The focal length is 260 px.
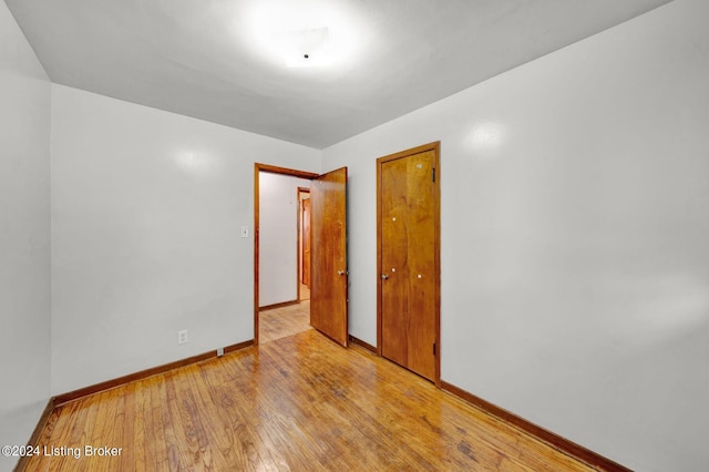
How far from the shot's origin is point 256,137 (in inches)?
121

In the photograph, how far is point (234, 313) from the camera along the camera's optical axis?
9.59 ft

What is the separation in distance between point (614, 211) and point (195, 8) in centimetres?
244

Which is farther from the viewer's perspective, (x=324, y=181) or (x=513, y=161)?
(x=324, y=181)

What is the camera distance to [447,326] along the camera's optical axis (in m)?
2.22

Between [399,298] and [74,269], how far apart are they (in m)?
2.71

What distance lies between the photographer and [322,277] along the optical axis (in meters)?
3.40

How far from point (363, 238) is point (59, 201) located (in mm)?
2586

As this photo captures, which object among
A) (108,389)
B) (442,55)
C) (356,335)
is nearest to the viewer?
(442,55)

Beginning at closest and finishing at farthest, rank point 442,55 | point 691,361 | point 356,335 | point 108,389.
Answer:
point 691,361 < point 442,55 < point 108,389 < point 356,335

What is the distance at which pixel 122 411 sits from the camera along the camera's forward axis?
194cm

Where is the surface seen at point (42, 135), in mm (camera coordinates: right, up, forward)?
(-2161, 695, 1822)

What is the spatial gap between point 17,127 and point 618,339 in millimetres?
3518

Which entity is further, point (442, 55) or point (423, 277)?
point (423, 277)

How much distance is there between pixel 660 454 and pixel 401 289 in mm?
1744

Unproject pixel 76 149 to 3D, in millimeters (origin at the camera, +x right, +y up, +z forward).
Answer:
(-2195, 688, 2080)

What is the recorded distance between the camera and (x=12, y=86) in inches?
55.3

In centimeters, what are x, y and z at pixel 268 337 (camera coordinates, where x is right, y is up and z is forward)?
(-108, -128, 331)

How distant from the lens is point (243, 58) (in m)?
1.69

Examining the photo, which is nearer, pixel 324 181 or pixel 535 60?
pixel 535 60

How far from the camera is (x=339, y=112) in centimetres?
250

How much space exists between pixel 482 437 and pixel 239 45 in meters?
2.88

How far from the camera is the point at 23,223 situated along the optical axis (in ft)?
5.06
